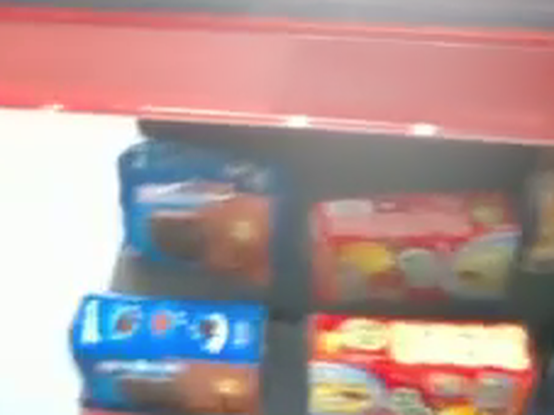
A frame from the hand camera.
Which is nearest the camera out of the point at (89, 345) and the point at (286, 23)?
The point at (286, 23)
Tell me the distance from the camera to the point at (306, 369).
61.6 cm
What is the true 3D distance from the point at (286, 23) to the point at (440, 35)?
5.2 cm
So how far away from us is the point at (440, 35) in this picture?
27.9 cm
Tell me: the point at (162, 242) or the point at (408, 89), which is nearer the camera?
The point at (408, 89)
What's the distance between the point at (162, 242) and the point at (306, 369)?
15.5 cm
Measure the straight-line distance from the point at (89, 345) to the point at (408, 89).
34.7 cm
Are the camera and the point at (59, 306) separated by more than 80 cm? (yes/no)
Yes
